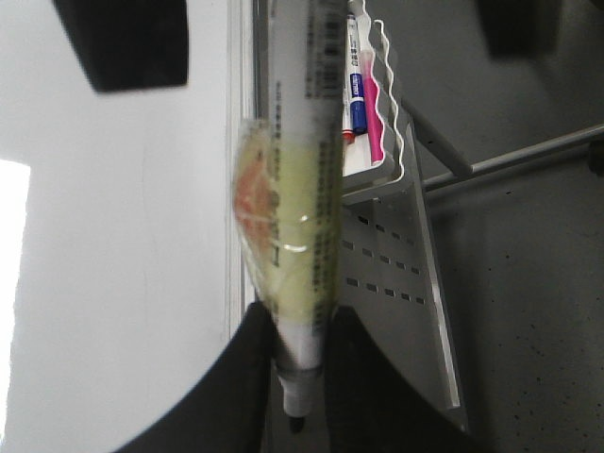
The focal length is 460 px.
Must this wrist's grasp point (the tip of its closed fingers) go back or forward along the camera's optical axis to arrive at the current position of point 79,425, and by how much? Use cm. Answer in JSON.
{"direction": "forward", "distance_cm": 12.2}

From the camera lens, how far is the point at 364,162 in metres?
0.447

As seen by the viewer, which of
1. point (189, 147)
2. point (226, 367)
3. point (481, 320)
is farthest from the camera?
point (481, 320)

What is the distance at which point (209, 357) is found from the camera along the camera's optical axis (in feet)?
0.847

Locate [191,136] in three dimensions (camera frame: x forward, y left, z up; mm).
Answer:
(312, 75, 48)

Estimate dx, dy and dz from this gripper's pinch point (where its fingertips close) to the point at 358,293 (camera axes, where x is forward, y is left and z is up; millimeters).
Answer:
(369, -58, -57)

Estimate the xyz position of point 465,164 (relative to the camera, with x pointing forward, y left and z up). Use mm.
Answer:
(1012, -353, 93)

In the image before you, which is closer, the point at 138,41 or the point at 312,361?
the point at 138,41

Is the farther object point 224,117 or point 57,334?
point 224,117

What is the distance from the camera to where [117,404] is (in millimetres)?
244

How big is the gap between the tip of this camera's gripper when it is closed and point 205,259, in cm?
17.3

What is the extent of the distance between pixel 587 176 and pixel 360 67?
72.6 cm

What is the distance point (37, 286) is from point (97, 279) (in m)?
0.031

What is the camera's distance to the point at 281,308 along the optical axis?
0.109 m

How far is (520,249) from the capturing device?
1000 mm

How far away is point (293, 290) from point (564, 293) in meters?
0.980

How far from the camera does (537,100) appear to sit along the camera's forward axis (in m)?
1.097

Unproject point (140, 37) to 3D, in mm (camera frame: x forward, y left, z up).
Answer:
(91, 32, 33)

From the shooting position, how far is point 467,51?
1238mm

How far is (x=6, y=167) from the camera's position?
28.5 centimetres

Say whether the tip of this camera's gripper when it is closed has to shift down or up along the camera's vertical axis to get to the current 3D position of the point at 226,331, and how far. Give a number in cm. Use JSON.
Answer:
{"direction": "down", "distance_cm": 3.7}

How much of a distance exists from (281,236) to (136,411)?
0.191 meters

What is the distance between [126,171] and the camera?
0.969ft

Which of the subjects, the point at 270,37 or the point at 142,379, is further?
the point at 142,379

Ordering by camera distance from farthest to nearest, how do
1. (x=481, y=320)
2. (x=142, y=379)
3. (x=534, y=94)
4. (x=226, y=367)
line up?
(x=534, y=94), (x=481, y=320), (x=142, y=379), (x=226, y=367)

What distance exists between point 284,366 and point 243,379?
0.127 ft

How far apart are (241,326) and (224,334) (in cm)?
17.5
